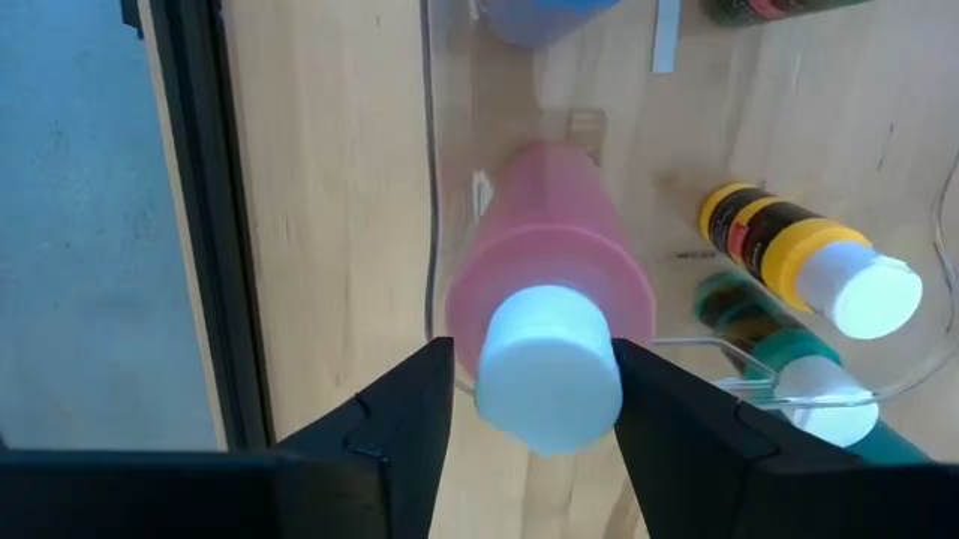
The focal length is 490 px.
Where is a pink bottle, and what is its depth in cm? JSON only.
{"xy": [550, 294], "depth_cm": 10.0}
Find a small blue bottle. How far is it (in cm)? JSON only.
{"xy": [531, 27], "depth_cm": 21.3}
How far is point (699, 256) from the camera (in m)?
0.25
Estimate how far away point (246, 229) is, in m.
0.25
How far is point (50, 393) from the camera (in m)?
1.26
